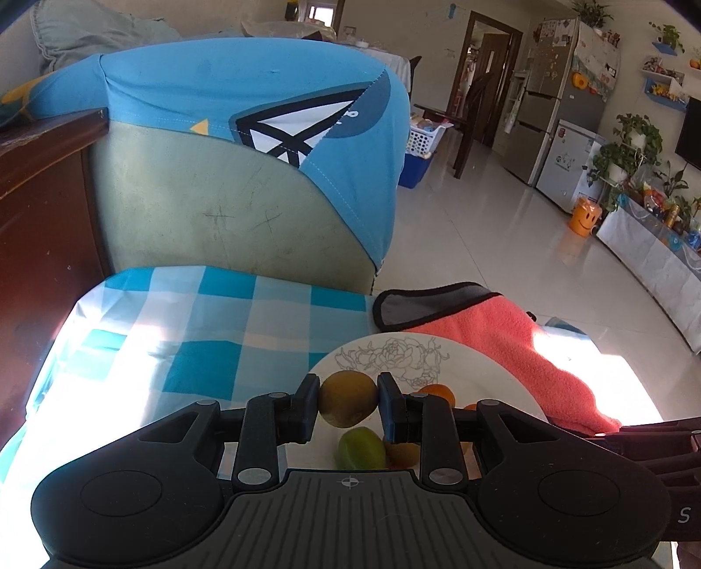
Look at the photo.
Can you tell how far point (277, 58) is from the camera? Round it. Reply in plain English.
That's 0.20 meters.
Now find how far point (136, 334) is from point (442, 93). Round it. Reply in plain English.
approx 4.75 meters
Guess how far point (443, 169) is from the lens. Round it. Reply in plain English.
Somewhere near 2.16 meters.
Where along the depth axis is point (282, 526), counting from the camera? Round it. Reply in plain English.
Estimated at 0.04 meters.
How far is point (488, 184) from me, looking through this camera? Round it. Reply in plain English.
Looks like 2.17 meters.
i need the depth for point (136, 334)
Round it. Reply in plain English.
Approximately 0.24 meters.
